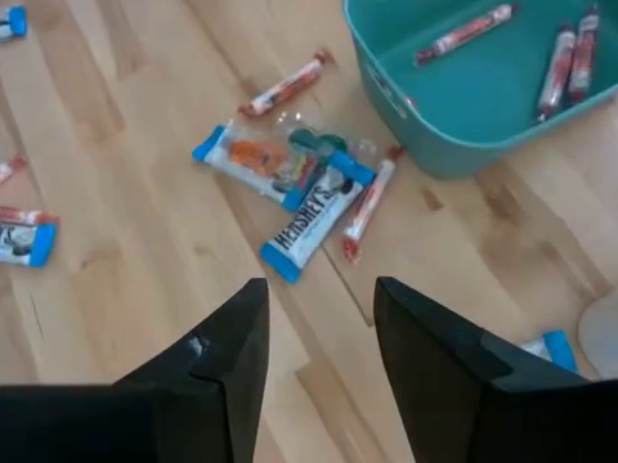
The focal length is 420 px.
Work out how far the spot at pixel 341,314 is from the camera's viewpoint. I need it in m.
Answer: ~0.281 metres.
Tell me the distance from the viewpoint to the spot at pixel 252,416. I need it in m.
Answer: ~0.080 metres.
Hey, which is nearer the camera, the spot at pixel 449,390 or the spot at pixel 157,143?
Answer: The spot at pixel 449,390.
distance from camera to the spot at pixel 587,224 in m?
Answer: ~0.280 metres.
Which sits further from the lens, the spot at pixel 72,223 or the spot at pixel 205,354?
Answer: The spot at pixel 72,223.
